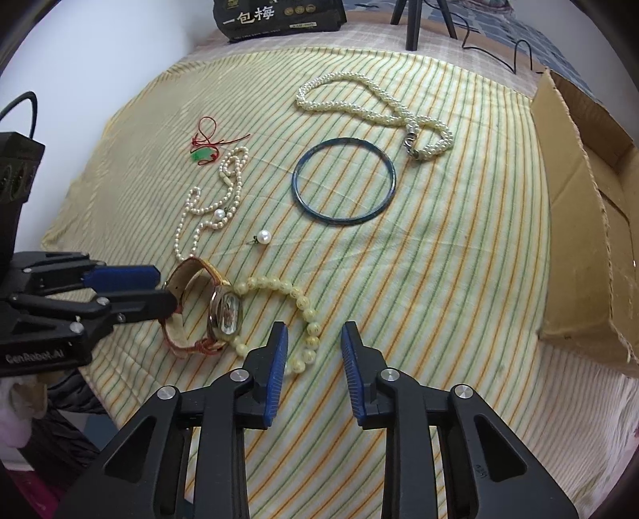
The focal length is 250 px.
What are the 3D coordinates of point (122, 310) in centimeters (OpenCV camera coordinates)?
(-9.9, 2.3, 9.7)

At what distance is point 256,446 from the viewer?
0.113 metres

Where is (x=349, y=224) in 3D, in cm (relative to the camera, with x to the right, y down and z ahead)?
(2.1, -2.4, 14.3)

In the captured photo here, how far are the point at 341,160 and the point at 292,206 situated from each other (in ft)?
0.156

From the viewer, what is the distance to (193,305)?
0.150m

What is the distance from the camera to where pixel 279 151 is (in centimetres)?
17.2

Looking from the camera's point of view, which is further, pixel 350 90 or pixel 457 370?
pixel 350 90

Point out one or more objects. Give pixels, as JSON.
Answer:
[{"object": "tripod", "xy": [415, 15]}, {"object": "pale bead bracelet", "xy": [300, 303]}, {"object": "red-strap watch", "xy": [208, 311]}, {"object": "open cardboard box", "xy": [590, 208]}, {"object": "black jewelry display box", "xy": [279, 15]}]

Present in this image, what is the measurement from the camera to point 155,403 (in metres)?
0.058

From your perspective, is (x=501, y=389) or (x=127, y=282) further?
(x=127, y=282)

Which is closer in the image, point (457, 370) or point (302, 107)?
point (457, 370)

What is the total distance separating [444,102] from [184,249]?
25.4 cm

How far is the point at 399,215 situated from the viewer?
0.138 meters

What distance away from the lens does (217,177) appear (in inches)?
7.05

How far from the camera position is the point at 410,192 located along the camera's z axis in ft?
0.466

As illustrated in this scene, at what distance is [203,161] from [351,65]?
7.47 inches

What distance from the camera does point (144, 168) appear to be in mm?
213

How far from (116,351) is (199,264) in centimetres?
12.5
